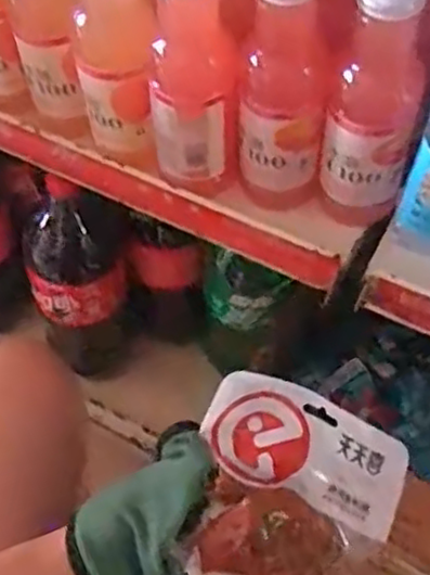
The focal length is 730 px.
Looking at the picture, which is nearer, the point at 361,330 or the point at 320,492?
the point at 320,492

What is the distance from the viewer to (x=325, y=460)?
44.4cm

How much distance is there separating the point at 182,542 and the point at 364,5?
33.3 centimetres

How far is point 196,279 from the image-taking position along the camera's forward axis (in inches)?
32.87

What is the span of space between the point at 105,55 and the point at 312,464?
0.343 meters

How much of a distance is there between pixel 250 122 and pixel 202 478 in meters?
0.259

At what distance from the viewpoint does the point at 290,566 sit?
416 millimetres

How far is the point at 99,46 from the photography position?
1.851 feet

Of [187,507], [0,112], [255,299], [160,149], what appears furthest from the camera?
[255,299]

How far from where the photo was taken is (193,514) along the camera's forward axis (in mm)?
422

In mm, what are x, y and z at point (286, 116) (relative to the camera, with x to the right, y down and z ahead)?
(51, -120, 529)

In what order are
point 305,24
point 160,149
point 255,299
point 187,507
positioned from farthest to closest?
point 255,299 > point 160,149 > point 305,24 > point 187,507

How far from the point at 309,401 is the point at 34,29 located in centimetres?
35.3

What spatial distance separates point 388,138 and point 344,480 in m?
0.233

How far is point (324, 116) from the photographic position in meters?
0.523

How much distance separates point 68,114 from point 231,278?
0.227 metres

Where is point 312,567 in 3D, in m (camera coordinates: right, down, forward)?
(0.057, 0.163, 0.419)

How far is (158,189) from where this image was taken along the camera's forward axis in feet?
1.982

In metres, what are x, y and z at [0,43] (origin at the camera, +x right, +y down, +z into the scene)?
(-0.170, -0.192, 0.592)

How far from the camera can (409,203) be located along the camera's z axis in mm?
529

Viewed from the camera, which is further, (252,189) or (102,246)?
(102,246)

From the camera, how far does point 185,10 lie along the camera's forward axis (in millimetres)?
513

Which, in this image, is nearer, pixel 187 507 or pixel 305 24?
pixel 187 507
